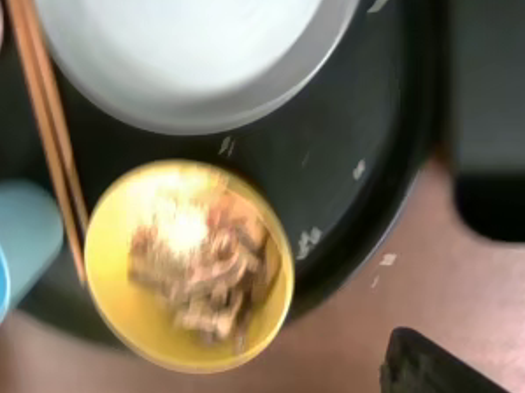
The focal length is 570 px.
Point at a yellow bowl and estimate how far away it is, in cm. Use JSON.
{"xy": [137, 316], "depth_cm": 35.6}
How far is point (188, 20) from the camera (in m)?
0.330
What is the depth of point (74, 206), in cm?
37.9
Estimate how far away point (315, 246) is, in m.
0.336
